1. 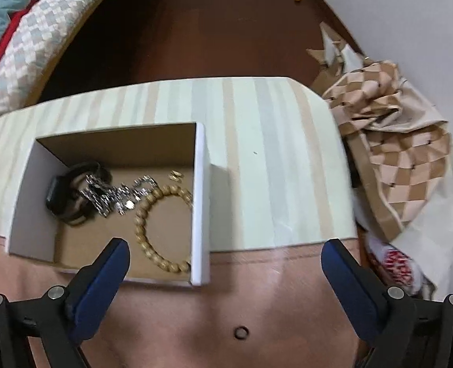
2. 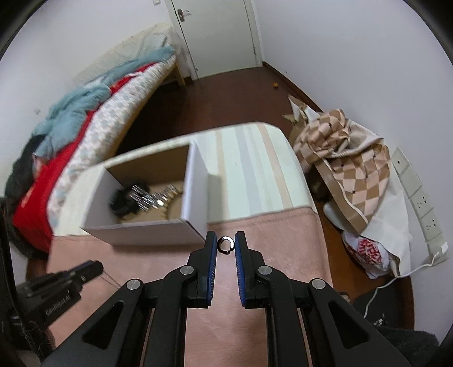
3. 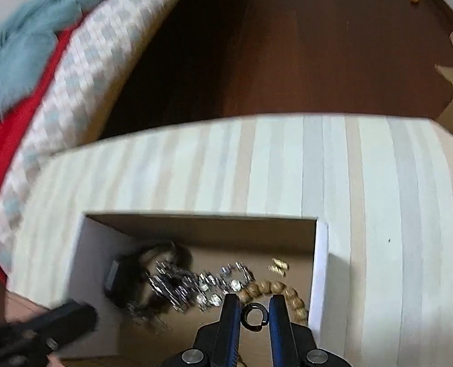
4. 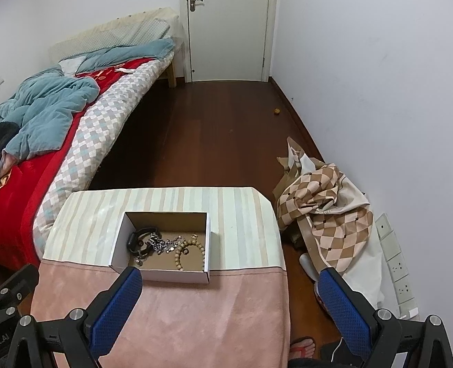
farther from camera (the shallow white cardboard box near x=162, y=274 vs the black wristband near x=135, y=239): black wristband
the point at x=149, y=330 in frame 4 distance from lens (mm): 302
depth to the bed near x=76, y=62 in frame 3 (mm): 514
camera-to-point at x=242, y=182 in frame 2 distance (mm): 261
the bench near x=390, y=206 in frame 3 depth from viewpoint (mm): 181
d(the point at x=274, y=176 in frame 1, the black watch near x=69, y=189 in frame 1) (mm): 224
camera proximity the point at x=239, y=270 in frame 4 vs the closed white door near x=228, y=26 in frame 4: point at x=239, y=270 in frame 4
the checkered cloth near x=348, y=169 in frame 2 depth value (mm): 514
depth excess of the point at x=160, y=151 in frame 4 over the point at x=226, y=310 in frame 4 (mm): 1008
